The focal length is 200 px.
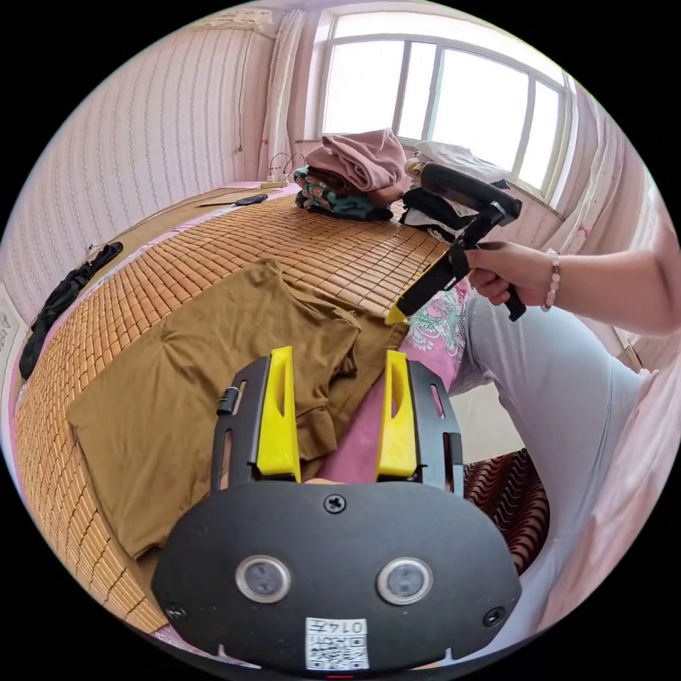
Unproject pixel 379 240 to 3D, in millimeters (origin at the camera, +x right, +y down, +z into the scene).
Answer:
(119, -351, 592)

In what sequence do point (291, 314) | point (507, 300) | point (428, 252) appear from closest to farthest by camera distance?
point (507, 300), point (291, 314), point (428, 252)

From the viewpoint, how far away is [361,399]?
255 mm

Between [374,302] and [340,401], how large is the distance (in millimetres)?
220

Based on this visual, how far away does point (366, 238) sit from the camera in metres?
0.587

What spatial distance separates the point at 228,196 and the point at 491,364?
1.761 m

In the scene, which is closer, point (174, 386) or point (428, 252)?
point (174, 386)

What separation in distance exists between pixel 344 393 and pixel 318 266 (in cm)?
32.4

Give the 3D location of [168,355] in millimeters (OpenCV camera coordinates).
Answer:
(-302, 14, 266)

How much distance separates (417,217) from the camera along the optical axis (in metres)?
0.689

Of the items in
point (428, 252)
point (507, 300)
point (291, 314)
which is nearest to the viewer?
point (507, 300)

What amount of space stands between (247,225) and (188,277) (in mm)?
354

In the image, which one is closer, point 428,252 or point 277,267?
point 277,267

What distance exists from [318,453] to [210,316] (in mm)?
302

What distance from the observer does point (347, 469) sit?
0.665 feet

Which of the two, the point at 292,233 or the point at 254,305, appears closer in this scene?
the point at 254,305

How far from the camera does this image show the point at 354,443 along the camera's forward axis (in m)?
0.222

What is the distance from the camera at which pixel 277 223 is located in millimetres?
646

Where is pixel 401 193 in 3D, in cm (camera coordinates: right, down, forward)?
(24.4, -64.3, 66.5)

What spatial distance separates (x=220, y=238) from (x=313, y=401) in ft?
2.225

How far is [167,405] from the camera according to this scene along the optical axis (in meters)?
0.215

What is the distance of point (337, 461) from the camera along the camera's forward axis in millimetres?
208

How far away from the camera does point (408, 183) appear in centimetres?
66.8
